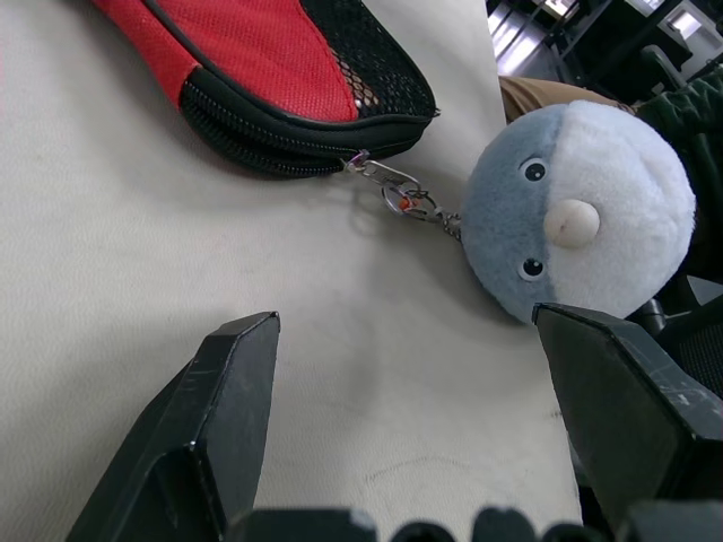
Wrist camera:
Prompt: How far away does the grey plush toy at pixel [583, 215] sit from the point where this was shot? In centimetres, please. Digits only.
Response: 14.4

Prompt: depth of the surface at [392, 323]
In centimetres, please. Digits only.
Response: 14.8

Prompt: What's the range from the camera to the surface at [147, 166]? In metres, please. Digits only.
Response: 0.135

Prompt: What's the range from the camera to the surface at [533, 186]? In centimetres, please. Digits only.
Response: 15.3

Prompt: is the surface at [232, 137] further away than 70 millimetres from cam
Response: Yes.

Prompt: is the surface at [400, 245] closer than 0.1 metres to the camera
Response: No.

